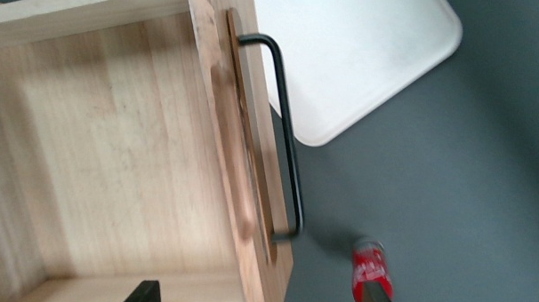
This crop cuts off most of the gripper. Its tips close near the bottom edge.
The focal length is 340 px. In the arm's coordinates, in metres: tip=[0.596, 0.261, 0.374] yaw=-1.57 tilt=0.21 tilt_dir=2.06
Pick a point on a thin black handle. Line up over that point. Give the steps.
Thin black handle: at (253, 38)
Spot straight below the gripper: (295, 203)
Error right in the picture ≈ -0.023 m
Error up in the picture ≈ 0.120 m
Picture right, in the arm's axes = (cos(yaw), sin(yaw)) = (cos(-1.57), sin(-1.57)) = (0.001, -1.000)
Picture up, in the arm's axes = (-sin(yaw), cos(yaw)) = (1.000, 0.001)
Move = error right * picture right + error up * picture up = -0.023 * (0.001, -1.000) + 0.120 * (1.000, 0.001) = (0.120, 0.023) m
New position = tip + move = (0.596, 0.261) + (0.120, 0.023) = (0.716, 0.284) m
Length of the move = sqrt(0.120^2 + 0.023^2) = 0.122 m
Lined up before moving (within 0.02 m)? 0.122 >= 0.02, so no
